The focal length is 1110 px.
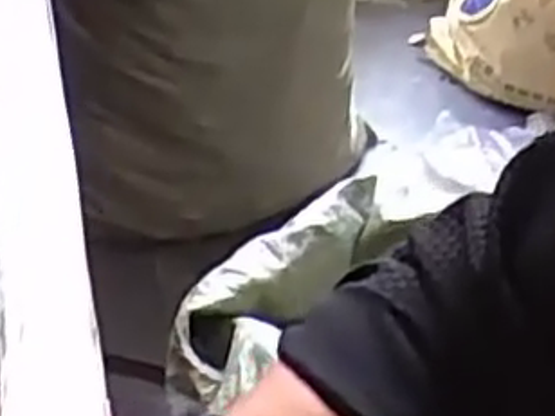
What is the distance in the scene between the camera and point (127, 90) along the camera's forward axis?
1.285m

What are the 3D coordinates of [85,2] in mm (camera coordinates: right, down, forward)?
(-214, -229, 1217)

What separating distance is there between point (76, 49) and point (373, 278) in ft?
3.018

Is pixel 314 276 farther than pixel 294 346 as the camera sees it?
Yes

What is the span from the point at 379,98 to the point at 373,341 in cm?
149.2

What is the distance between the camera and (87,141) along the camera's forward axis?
4.421ft

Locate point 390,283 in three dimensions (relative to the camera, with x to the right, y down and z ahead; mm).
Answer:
(38, 25, 388)

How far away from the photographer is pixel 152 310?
1.541 m

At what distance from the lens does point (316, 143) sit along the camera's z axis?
4.869ft

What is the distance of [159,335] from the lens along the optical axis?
1.529m

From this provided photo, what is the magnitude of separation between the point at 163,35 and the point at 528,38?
66.3 cm

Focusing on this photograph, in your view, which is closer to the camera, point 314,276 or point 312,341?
point 312,341

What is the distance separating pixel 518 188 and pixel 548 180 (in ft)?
0.046

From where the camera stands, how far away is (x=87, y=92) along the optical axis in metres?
1.288

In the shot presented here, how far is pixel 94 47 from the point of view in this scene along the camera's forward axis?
49.25 inches

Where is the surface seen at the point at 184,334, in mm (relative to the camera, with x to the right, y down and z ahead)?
(-60, 81, 726)

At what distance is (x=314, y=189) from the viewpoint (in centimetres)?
155.6

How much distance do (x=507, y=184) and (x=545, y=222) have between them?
0.078 ft

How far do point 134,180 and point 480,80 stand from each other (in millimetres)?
672

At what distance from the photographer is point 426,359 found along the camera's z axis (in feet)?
1.202
